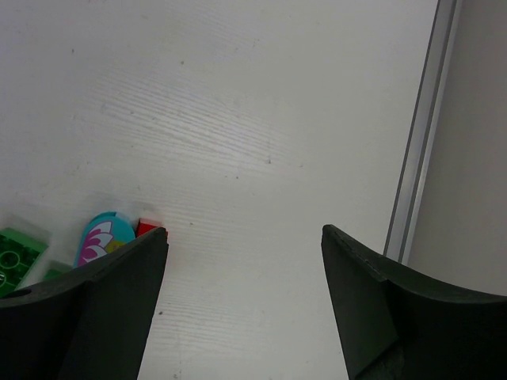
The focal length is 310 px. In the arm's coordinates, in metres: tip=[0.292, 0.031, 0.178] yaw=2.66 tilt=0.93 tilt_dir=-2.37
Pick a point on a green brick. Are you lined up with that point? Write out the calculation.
Green brick: pixel (20, 252)
Where the gripper would land, going straight down: (187, 212)
Error right in the picture ≈ -0.127 m
Error up in the picture ≈ -0.022 m
Picture right, in the arm's axes = (cos(yaw), sin(yaw)) = (cos(2.66), sin(2.66)) = (-0.886, 0.463)
Picture up, in the arm's axes = (-sin(yaw), cos(yaw)) = (-0.463, -0.886)
Move = error right · picture right + error up · picture up = -0.127 · (-0.886, 0.463) + (-0.022) · (-0.463, -0.886) = (0.123, -0.039) m
Goal = tip + move = (0.292, 0.031) + (0.123, -0.039) = (0.415, -0.008) m
Length of the move = √(0.123² + (-0.039)²) = 0.129 m
Lined up (within 0.02 m)? 0.129 ≥ 0.02, so no
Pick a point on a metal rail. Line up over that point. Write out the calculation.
Metal rail: pixel (420, 134)
Where the gripper would land, going straight down: (187, 212)
Error right in the picture ≈ 0.309 m
Error up in the picture ≈ 0.089 m
Picture right, in the arm's axes = (cos(yaw), sin(yaw)) = (cos(2.66), sin(2.66)) = (-0.886, 0.463)
Picture up, in the arm's axes = (-sin(yaw), cos(yaw)) = (-0.463, -0.886)
Move = error right · picture right + error up · picture up = 0.309 · (-0.886, 0.463) + 0.089 · (-0.463, -0.886) = (-0.315, 0.064) m
Goal = tip + move = (0.292, 0.031) + (-0.315, 0.064) = (-0.023, 0.095) m
Length of the move = √((-0.315)² + 0.064²) = 0.321 m
Lined up before the move (within 0.02 m)? 0.321 ≥ 0.02, so no
